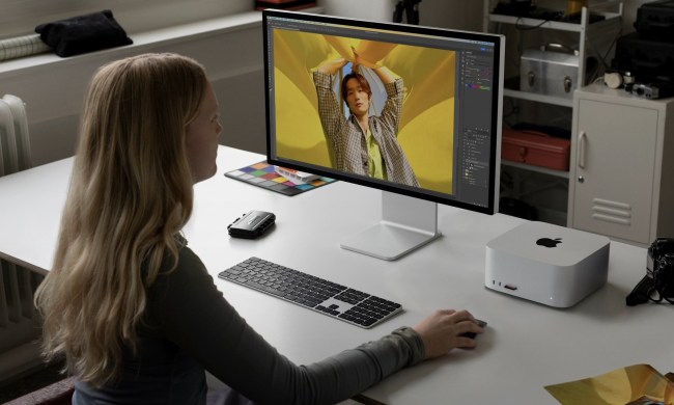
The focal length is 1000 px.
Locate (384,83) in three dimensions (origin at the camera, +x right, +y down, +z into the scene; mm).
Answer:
(99, -250, 2117)

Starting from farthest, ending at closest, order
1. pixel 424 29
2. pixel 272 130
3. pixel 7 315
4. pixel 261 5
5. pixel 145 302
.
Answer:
pixel 261 5
pixel 7 315
pixel 272 130
pixel 424 29
pixel 145 302

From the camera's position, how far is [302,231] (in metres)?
2.36

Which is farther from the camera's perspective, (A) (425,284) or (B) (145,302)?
(A) (425,284)

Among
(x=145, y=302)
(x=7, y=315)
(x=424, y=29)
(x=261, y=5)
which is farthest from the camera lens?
(x=261, y=5)

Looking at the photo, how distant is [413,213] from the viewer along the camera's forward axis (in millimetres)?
2293

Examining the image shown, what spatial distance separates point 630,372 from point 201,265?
0.74 metres

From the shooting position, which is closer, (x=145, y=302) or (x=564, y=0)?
(x=145, y=302)

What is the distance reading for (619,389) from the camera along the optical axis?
1647 millimetres

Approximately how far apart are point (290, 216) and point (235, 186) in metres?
0.27

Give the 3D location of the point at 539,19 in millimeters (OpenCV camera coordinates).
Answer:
(781, -705, 3869)

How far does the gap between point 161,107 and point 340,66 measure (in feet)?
2.29

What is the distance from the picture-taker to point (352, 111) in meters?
2.18

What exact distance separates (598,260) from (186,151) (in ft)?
2.82

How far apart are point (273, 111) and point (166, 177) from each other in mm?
843

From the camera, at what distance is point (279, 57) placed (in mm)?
2309

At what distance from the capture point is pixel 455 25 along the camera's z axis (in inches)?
170

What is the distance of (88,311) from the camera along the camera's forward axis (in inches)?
61.6

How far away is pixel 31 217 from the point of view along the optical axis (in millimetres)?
2461

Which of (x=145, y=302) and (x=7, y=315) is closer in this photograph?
(x=145, y=302)

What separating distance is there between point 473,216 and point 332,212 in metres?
0.34

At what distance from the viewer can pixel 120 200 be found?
1.55 metres

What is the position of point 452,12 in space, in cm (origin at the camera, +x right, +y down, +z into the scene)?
(49, -80, 427)
